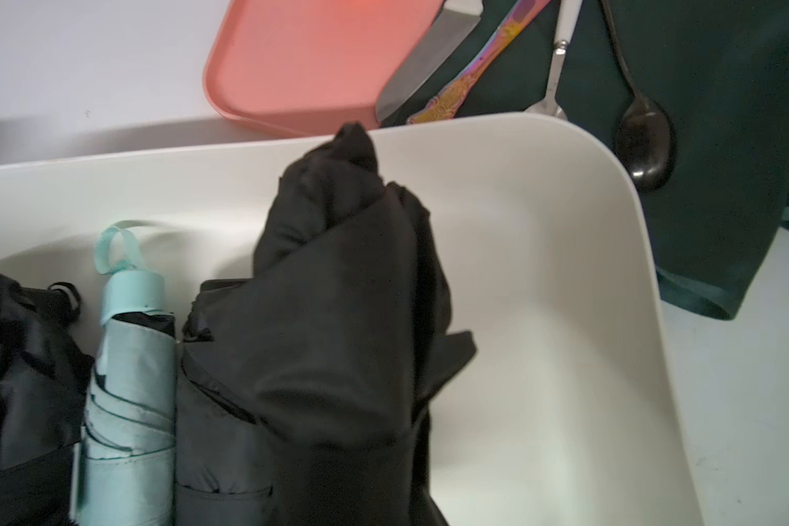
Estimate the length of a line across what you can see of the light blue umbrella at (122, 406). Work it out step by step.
Real size ≈ 4.3 cm
Edges: (86, 406), (174, 408)
Size in pixels = sqrt((174 - 86)^2 + (408 - 406)^2) = 88 px
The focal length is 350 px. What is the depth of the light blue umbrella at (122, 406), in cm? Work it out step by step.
Depth = focal length * real size / size in pixels = 350 * 4.3 / 88 = 17.1 cm
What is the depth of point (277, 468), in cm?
6.5
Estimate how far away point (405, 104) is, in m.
0.252
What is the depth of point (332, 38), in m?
0.272
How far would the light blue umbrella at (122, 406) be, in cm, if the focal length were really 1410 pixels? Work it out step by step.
Depth = focal length * real size / size in pixels = 1410 * 4.3 / 88 = 68.9 cm
